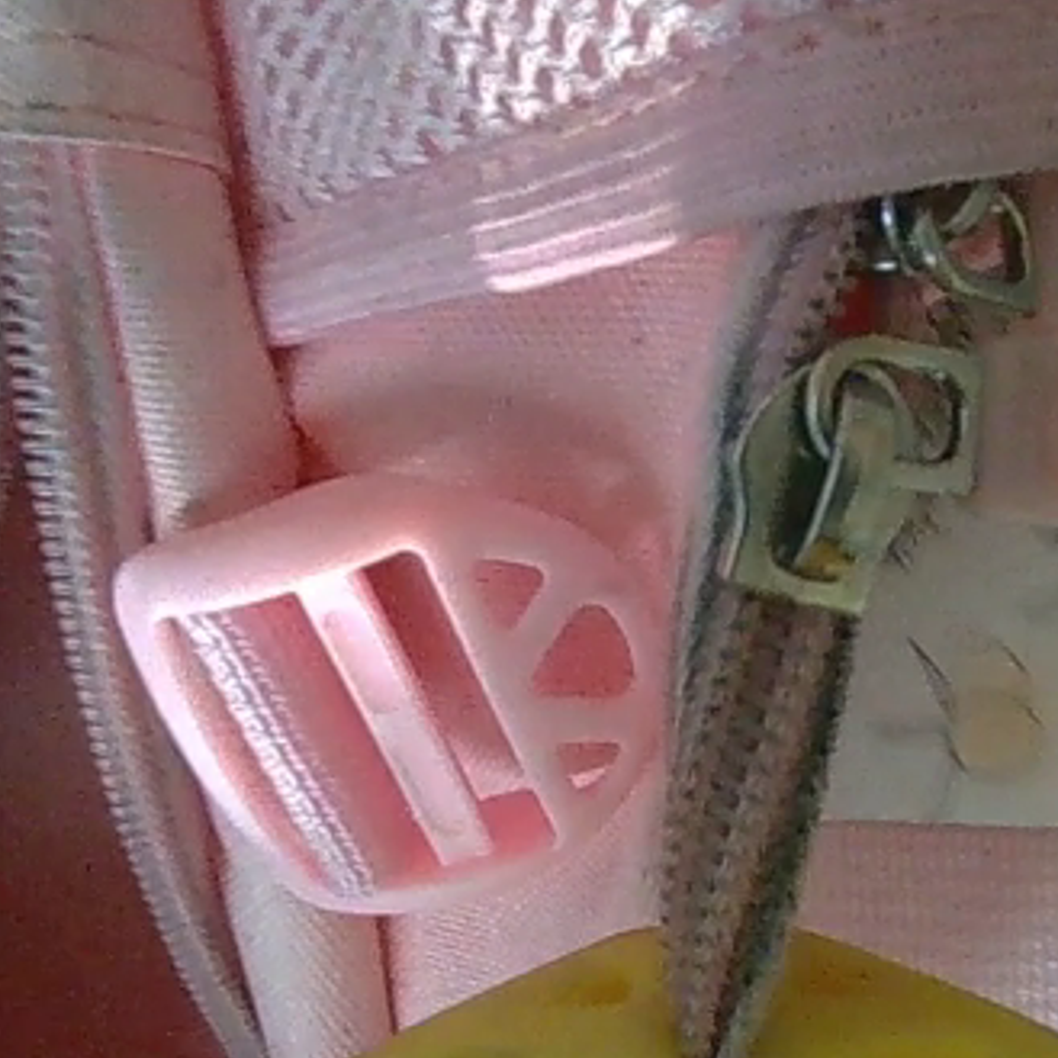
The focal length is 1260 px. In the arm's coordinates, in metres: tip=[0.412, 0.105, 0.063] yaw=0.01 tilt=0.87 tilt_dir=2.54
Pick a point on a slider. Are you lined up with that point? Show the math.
Slider: pixel (850, 474)
Going straight down, the gripper lands at: (1015, 865)
Error right in the image ≈ 0.020 m (as if seen from straight overhead; perspective puts the point's pixel left of the landing spot)
Error up in the image ≈ 0.038 m
Image right, in the arm's axes = (cos(yaw), sin(yaw)) = (cos(0.01), sin(0.01)) = (1.000, 0.010)
Image up, in the arm's axes = (-sin(yaw), cos(yaw)) = (-0.010, 1.000)
Move = error right · image right + error up · image up = 0.020 · (1.000, 0.010) + 0.038 · (-0.010, 1.000) = (0.020, 0.038) m
New position = tip + move = (0.412, 0.105) + (0.020, 0.038) = (0.432, 0.143) m
Length of the move = √(0.020² + 0.038²) = 0.043 m
Lined up (within 0.02 m)? 0.043 ≥ 0.02, so no
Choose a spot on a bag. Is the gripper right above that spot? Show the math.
Bag: pixel (747, 805)
Going straight down, the gripper lands at: (1015, 865)
Error right in the image ≈ 0.014 m (as if seen from straight overhead; perspective puts the point's pixel left of the landing spot)
Error up in the image ≈ 0.018 m
Image right, in the arm's axes = (cos(yaw), sin(yaw)) = (cos(0.01), sin(0.01)) = (1.000, 0.010)
Image up, in the arm's axes = (-sin(yaw), cos(yaw)) = (-0.010, 1.000)
Move = error right · image right + error up · image up = 0.014 · (1.000, 0.010) + 0.018 · (-0.010, 1.000) = (0.014, 0.018) m
New position = tip + move = (0.412, 0.105) + (0.014, 0.018) = (0.426, 0.123) m
Length of the move = √(0.014² + 0.018²) = 0.023 m
Lined up (within 0.02 m)? 0.023 ≥ 0.02, so no
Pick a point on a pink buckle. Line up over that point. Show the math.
Pink buckle: pixel (410, 673)
Going straight down, the gripper lands at: (1015, 865)
Error right in the image ≈ -0.015 m
Error up in the image ≈ 0.024 m
Image right, in the arm's axes = (cos(yaw), sin(yaw)) = (cos(0.01), sin(0.01)) = (1.000, 0.010)
Image up, in the arm's axes = (-sin(yaw), cos(yaw)) = (-0.010, 1.000)
Move = error right · image right + error up · image up = -0.015 · (1.000, 0.010) + 0.024 · (-0.010, 1.000) = (-0.015, 0.024) m
New position = tip + move = (0.412, 0.105) + (-0.015, 0.024) = (0.397, 0.129) m
Length of the move = √((-0.015)² + 0.024²) = 0.028 m
Lined up to begin with (within 0.02 m)? 0.028 ≥ 0.02, so no
